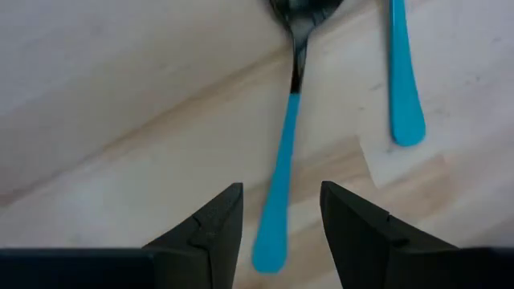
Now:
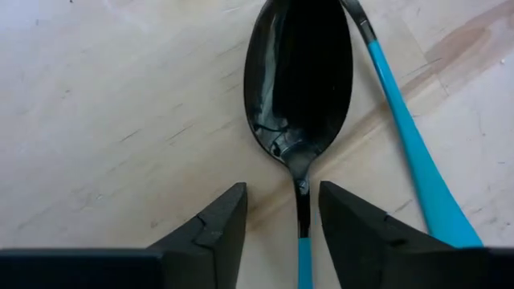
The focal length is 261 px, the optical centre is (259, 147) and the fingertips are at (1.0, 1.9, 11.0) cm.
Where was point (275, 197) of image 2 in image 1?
[274, 58]
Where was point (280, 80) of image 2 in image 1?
out of view
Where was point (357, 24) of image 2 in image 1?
out of view
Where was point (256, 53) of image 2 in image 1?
out of view
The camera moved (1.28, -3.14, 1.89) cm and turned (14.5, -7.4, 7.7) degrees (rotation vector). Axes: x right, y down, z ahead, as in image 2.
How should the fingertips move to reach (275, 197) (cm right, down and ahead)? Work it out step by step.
In image 1: (274, 58)
Lens distortion: small
With the camera's turn undone = (274, 58) rotated by (-14.5, 7.4, -7.7) degrees = (299, 123)
Shift in y = 123 - 197 = -74 px
Pixels from centre = 123 - 147 = -24 px
Depth = (focal length * move down - pixels from centre * move ahead) / shift = (261 * (-3.14) - (-24) * 1.89) / (-74) = (-819.54 - (-45.36)) / (-74) = -774.18 / (-74) = 10.5 cm
Right of the camera = (x - centre x) * depth / focal length = (275 - 259) * 10.5 / 261 = 0.6 cm
Down from the camera = (y - centre y) * depth / focal length = (197 - 147) * 10.5 / 261 = 2.0 cm
From the fingertips = (right, down, depth) - fingertips = (0.6, 2.0, 10.5) - (1.0, 1.9, 11.0) = (-0.4, 0.1, -0.5) cm
Between the fingers? yes
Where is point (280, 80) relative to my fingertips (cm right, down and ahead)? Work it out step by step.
In image 1: out of view, so can't triangulate
Estimated depth ~ 9.1 cm
Right of the camera = (x - centre x) * depth / focal length = (280 - 259) * 9.1 / 261 = 0.7 cm
Down from the camera = (y - centre y) * depth / focal length = (80 - 147) * 9.1 / 261 = -2.3 cm
From the fingertips = (right, down, depth) - fingertips = (0.7, -2.3, 9.1) - (1.0, 1.9, 11.0) = (-0.3, -4.2, -1.9) cm
Between the fingers? no
